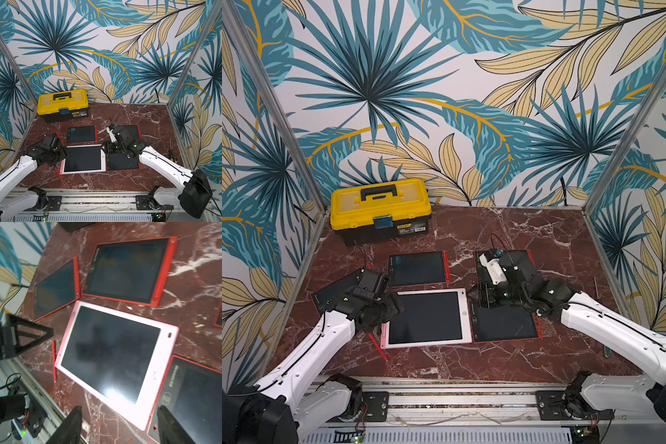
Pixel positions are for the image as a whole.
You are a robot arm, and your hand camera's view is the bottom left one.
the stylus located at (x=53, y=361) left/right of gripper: Left
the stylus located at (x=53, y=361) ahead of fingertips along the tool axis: 0.251 metres
